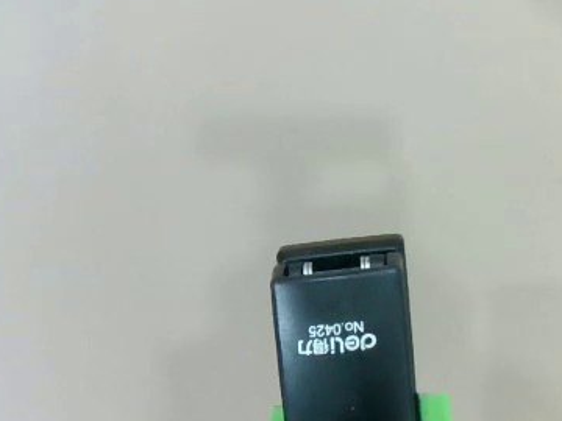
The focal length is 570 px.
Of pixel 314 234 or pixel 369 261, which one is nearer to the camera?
pixel 369 261

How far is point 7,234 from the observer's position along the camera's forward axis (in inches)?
10.33

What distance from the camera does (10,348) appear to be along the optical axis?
272mm

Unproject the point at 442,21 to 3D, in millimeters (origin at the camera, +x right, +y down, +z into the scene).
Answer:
(67, -82, 226)

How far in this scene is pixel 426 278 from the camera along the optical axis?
242 millimetres

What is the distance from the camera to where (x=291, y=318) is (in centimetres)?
10.9

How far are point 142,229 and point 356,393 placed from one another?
0.557ft

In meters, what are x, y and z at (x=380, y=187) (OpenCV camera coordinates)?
(0.042, -0.010, 0.239)

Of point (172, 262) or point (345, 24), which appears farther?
point (172, 262)

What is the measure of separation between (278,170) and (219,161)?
2.6cm

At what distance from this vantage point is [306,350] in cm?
10.8

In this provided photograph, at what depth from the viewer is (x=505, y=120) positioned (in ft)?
0.750

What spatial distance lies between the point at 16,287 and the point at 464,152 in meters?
0.224

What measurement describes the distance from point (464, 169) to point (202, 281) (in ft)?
0.414

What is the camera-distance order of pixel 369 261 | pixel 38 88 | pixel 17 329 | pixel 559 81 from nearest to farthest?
pixel 369 261 < pixel 559 81 < pixel 38 88 < pixel 17 329

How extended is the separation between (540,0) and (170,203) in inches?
7.36

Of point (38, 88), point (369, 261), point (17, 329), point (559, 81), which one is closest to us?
point (369, 261)

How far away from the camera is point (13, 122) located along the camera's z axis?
0.832 feet

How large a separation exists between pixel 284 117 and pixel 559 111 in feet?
0.393

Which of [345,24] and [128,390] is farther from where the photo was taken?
[128,390]

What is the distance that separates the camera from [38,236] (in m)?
0.261

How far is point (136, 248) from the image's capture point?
256mm

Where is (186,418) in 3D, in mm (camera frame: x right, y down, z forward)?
(-48, 103, 266)
